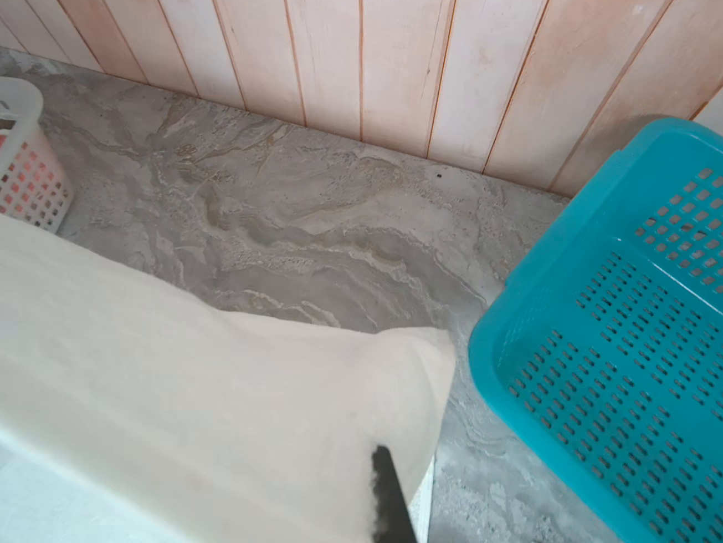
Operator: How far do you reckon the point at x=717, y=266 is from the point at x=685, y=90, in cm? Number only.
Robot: 13.7
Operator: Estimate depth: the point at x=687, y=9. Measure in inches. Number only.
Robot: 9.2
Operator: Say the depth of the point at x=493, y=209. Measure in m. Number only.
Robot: 0.372
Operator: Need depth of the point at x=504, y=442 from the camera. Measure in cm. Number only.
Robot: 29.3
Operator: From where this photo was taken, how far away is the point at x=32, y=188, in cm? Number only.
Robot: 33.6
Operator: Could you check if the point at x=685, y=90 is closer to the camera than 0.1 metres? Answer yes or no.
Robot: no
